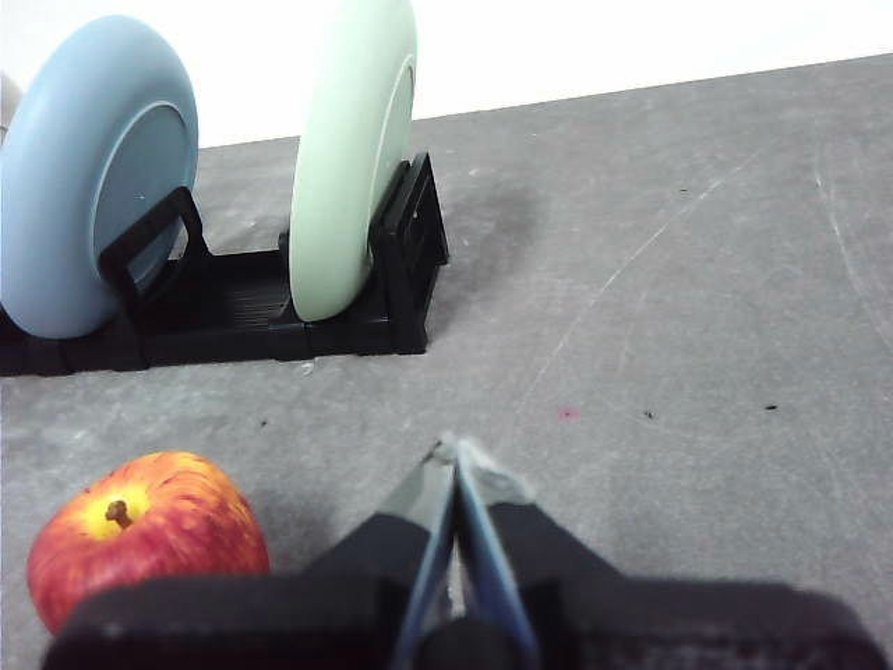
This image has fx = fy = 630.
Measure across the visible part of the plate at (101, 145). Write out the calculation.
Real size: about 17.7 cm
Edges: (6, 307), (166, 44)
Apparent size = sqrt((166 - 6)^2 + (307 - 44)^2) = 308 px
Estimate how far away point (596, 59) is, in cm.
70.6
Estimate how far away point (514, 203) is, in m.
0.513
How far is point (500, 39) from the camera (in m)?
0.706
